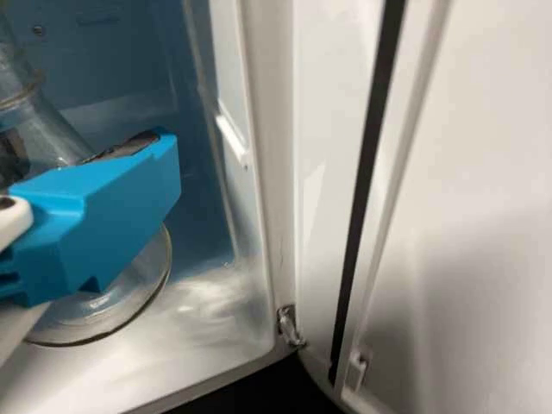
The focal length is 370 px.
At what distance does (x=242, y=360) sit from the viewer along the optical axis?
232 millimetres

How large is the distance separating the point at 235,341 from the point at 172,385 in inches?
1.73

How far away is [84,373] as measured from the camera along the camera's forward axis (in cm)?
23.2

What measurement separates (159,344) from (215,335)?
0.116 feet

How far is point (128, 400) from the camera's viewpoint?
22.2cm

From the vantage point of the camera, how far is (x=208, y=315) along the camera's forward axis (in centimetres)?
25.4

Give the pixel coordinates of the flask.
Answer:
(113, 302)

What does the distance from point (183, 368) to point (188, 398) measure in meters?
0.02

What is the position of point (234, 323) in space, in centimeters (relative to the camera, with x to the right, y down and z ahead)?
(-2.8, 7.8, 24.8)

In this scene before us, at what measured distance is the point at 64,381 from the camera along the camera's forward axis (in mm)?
229

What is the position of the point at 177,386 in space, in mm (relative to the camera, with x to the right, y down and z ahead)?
(-59, 107, 225)

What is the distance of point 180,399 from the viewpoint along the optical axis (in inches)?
8.90

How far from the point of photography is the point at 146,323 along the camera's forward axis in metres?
0.25

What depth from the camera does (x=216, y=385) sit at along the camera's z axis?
9.11 inches

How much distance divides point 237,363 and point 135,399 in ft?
0.20
